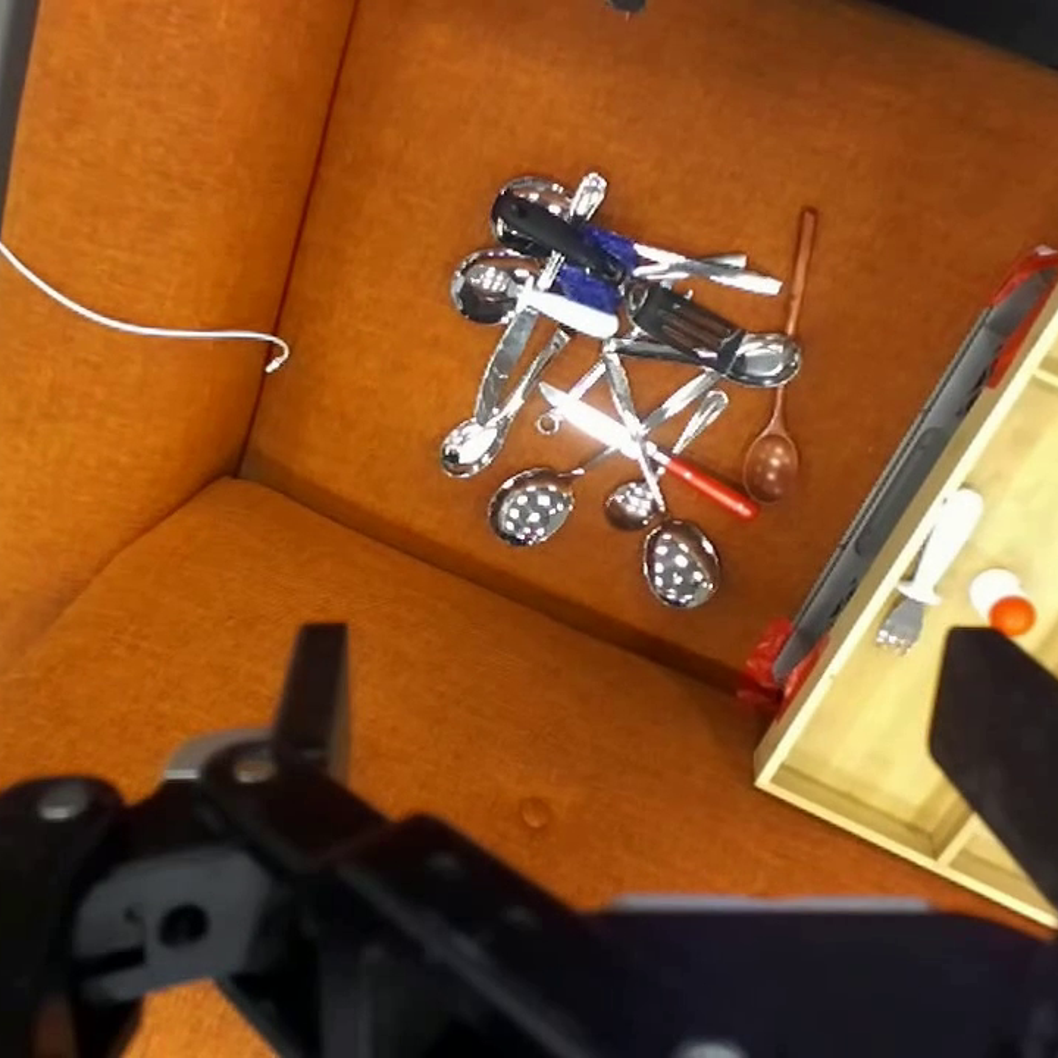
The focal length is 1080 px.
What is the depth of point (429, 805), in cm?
81.4
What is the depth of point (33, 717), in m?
0.791
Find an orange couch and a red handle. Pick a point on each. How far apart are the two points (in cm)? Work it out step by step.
Orange couch: pixel (275, 144), depth ≈ 86.2 cm
Red handle: pixel (700, 479), depth ≈ 92.6 cm
Difference across the image ≈ 44.2 cm
Depth difference = 92.6 − 86.2 = 6.4 cm
Distance = √(difference across the image² + depth difference²) = √(44.2² + 6.4²) = 44.7 cm
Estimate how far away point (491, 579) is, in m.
1.016
